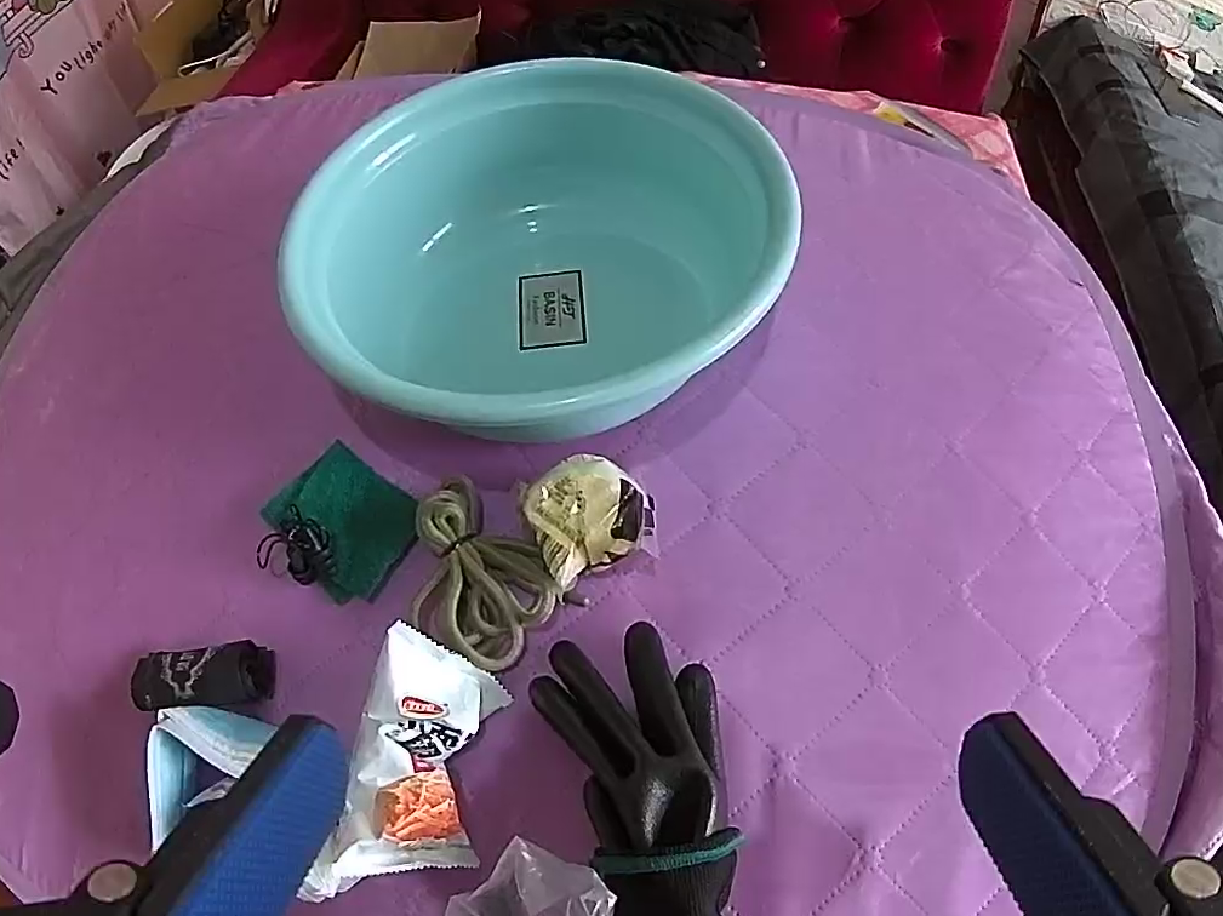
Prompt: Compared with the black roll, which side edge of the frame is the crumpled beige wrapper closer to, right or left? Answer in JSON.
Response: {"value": "right"}

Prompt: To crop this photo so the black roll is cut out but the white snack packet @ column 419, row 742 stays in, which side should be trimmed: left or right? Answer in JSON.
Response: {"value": "left"}

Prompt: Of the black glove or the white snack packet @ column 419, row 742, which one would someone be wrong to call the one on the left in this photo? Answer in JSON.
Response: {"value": "the black glove"}

